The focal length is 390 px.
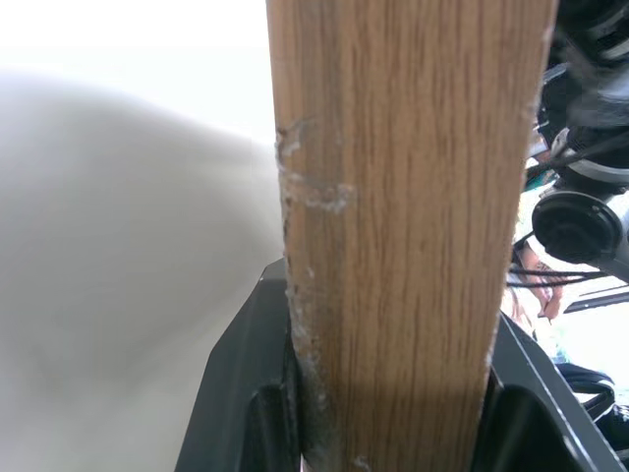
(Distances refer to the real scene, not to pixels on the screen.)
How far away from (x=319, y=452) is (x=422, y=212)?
4.5 centimetres

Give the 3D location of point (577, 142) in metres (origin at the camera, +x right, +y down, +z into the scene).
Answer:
(0.189, -0.069, 0.275)

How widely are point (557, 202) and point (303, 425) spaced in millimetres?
320

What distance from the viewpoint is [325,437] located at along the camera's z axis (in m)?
0.07

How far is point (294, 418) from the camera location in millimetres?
62

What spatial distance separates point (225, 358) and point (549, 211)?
0.33m

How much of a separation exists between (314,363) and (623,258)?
35.5 centimetres

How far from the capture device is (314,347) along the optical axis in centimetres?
6.0

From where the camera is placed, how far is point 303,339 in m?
0.06

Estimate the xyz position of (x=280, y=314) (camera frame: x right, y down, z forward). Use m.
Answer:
(-0.006, 0.014, 0.070)

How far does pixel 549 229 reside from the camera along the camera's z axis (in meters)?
0.32

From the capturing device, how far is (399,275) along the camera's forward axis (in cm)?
5.6

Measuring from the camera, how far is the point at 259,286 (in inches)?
3.06

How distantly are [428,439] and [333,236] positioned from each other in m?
0.04

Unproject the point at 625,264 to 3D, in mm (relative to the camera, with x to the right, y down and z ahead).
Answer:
(255, 21, 313)

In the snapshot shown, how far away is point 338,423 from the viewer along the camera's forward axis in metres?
0.06

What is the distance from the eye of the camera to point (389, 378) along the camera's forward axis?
0.193 ft
